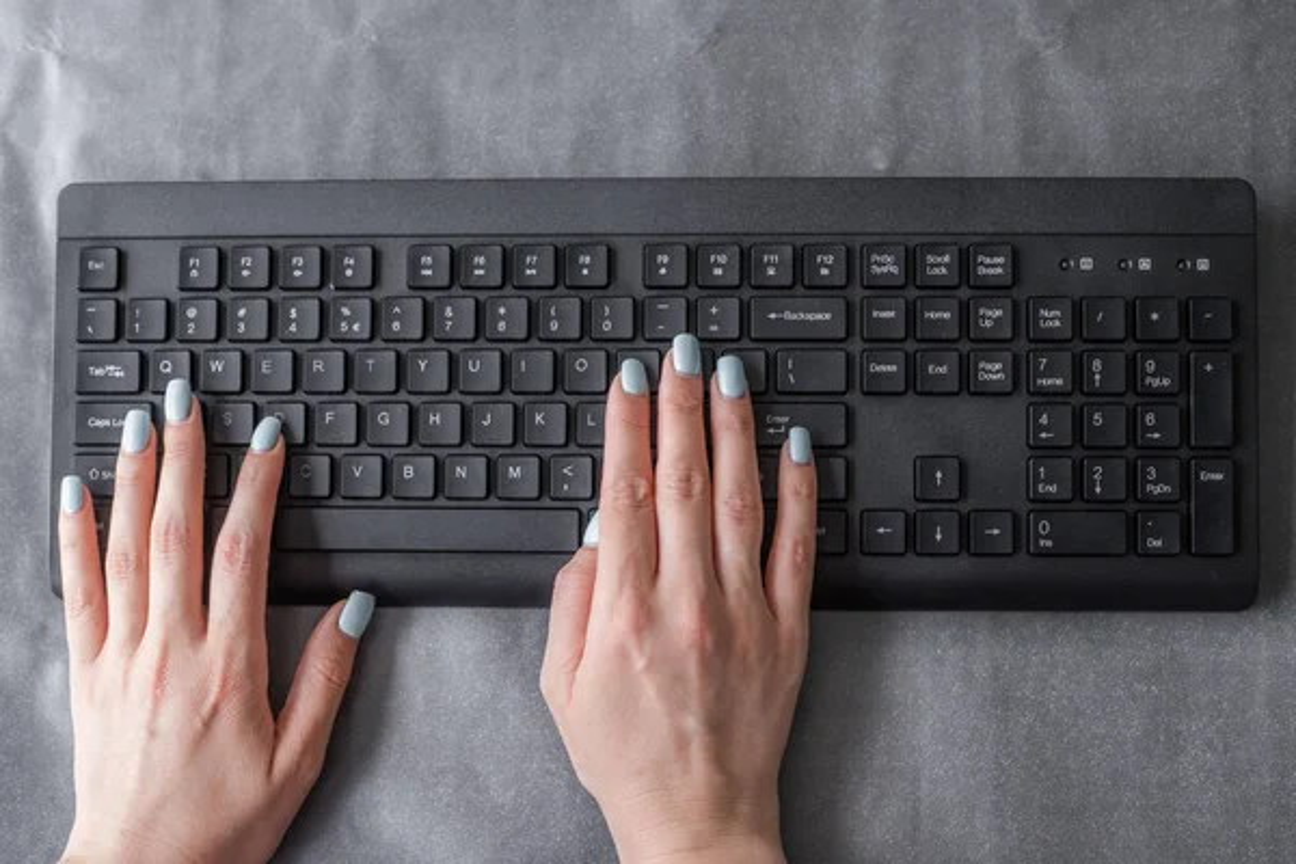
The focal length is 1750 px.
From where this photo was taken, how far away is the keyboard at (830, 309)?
65.0 centimetres or so.

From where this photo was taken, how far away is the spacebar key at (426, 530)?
65.3 centimetres or so.

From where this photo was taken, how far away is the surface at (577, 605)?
65.2 centimetres or so.

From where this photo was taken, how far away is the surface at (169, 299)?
65.9 centimetres or so.

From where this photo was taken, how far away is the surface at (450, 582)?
65.7 centimetres or so.

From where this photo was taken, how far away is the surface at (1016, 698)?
67.1 centimetres or so.

